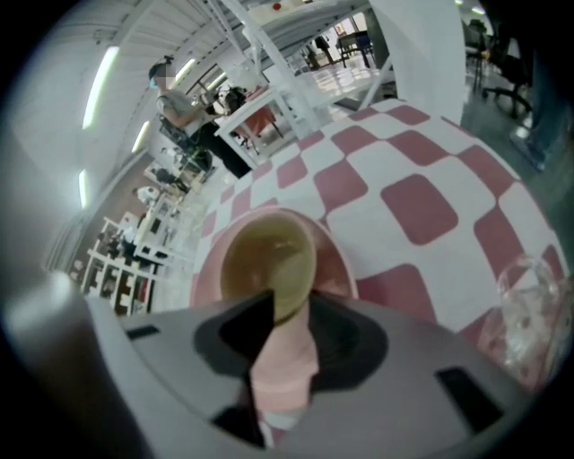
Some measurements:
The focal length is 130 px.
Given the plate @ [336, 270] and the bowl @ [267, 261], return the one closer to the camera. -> The plate, by the look of it.
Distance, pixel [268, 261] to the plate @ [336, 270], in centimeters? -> About 8.9cm.
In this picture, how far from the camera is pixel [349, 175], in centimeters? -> I'd estimate 18.0cm.
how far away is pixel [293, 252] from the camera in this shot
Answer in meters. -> About 0.160m.
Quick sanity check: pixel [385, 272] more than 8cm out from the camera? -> Yes
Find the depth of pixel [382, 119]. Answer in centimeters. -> 19.3cm from the camera.
